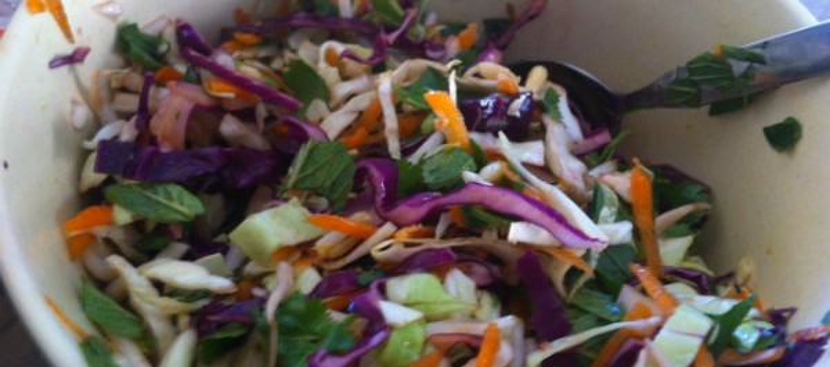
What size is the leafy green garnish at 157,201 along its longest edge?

3.0 centimetres

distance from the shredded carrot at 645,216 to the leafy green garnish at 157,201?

15.1 centimetres

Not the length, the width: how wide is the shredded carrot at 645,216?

0.6 centimetres

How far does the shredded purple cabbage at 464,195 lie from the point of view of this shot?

36.8 centimetres

